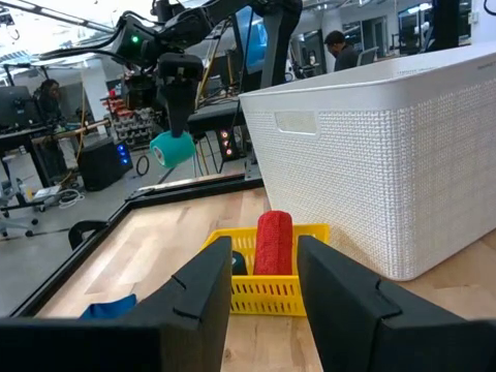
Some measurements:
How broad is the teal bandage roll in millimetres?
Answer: 61 millimeters
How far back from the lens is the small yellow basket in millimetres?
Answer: 345 millimeters
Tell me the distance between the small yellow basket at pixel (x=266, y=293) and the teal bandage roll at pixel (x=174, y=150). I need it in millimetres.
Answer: 248 millimeters
